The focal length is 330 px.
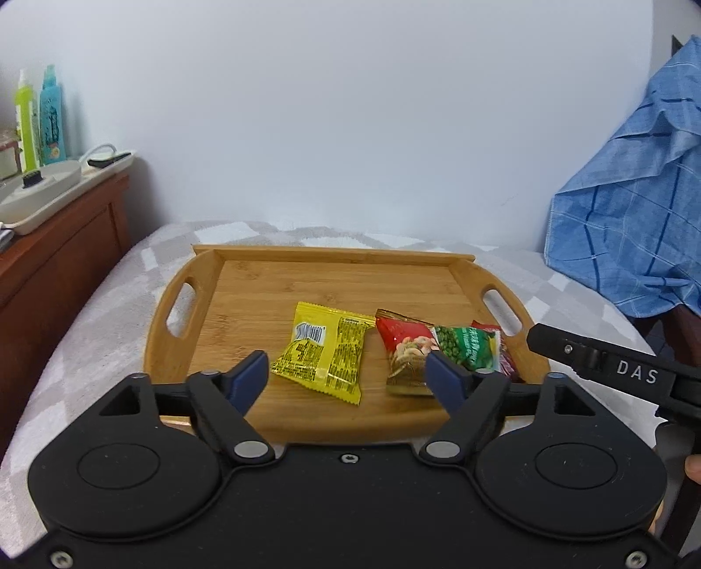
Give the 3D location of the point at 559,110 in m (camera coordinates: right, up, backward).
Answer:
(0.398, 0.315, -0.469)

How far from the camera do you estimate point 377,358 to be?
282 millimetres

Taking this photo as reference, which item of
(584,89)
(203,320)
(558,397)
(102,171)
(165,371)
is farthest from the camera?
(584,89)

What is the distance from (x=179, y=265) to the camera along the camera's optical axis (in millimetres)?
397

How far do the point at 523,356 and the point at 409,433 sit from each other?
0.483 ft

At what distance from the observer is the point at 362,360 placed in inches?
11.03

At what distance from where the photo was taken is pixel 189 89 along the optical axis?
427mm

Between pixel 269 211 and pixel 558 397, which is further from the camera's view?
pixel 269 211

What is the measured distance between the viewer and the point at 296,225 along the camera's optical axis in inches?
22.28

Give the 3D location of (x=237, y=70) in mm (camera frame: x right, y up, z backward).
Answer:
(-177, 326, -421)

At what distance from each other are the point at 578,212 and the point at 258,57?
675 mm

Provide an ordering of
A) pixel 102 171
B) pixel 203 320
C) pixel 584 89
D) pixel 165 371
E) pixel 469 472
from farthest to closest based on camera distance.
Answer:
pixel 584 89 > pixel 102 171 > pixel 203 320 > pixel 165 371 > pixel 469 472

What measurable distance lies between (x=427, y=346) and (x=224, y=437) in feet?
0.680

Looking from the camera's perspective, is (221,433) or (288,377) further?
(288,377)

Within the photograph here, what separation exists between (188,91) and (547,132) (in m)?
0.645

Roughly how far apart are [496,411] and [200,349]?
10.21 inches

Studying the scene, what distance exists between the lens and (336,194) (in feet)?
1.820

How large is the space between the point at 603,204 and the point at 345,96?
581 mm

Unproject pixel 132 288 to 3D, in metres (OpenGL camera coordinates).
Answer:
(-0.277, -0.015, -0.354)

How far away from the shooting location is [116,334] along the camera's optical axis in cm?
28.3

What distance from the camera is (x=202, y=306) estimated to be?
308mm

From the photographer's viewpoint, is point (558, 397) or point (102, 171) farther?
point (102, 171)

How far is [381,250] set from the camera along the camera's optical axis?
423mm
